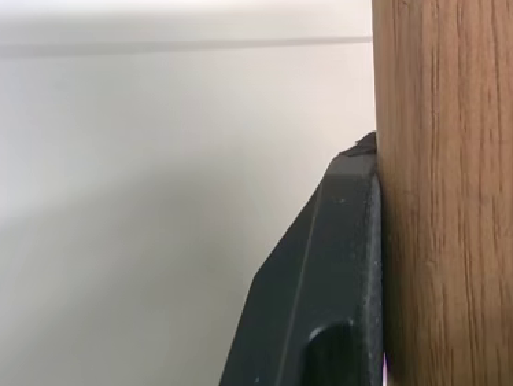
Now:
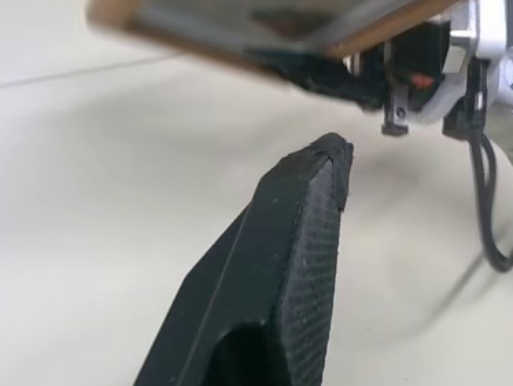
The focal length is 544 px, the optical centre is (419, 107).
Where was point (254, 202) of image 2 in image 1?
on the gripper
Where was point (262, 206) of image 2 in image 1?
on the gripper
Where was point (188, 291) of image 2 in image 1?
on the gripper
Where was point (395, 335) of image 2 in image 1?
out of view
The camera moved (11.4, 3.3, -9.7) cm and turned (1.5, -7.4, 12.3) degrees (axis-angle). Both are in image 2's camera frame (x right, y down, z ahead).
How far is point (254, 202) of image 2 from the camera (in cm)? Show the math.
Same point in image 1: it moves with the camera, so can't triangulate
Depth by eye ≈ 7.5 cm
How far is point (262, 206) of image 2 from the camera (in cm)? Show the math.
Same point in image 1: it moves with the camera, so can't triangulate
Depth by eye ≈ 7.4 cm
